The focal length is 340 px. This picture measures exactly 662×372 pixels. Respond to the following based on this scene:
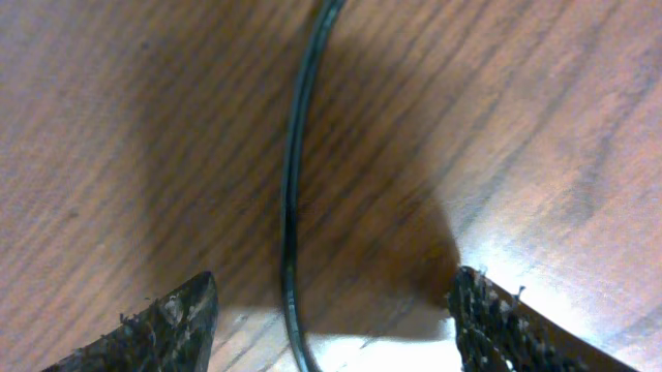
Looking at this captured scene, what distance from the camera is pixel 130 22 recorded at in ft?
0.304

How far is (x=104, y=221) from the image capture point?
0.329 feet

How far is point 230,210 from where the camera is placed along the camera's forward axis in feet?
0.321

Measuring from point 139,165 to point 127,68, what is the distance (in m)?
0.028

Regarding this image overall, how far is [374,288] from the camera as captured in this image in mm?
98

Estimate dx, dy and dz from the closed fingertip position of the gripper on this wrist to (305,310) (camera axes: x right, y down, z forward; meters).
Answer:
(-0.007, 0.003, 0.006)

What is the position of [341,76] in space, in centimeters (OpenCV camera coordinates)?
(0.4, -2.9, 9.1)

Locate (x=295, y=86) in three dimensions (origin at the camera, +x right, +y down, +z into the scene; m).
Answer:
(-0.009, -0.027, 0.092)

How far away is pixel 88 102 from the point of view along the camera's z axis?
96 millimetres

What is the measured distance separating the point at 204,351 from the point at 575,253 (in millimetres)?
108

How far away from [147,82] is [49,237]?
57 millimetres

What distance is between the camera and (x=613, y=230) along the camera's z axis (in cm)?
9.3

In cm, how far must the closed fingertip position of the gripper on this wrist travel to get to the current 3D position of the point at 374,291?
1.5

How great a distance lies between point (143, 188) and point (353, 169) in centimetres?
6.2

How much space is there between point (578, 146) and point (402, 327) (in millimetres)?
71

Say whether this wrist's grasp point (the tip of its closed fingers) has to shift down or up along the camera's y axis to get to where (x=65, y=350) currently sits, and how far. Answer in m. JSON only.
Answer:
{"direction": "down", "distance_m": 0.018}

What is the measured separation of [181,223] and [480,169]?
87 mm

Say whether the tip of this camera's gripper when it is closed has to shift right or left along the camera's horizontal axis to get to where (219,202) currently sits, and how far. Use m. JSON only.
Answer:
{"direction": "left", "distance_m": 0.031}

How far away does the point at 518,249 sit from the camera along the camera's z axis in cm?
9.5

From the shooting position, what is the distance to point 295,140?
94mm

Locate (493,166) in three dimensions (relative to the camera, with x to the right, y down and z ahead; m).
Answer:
(0.046, -0.005, 0.092)

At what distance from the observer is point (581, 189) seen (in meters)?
0.092
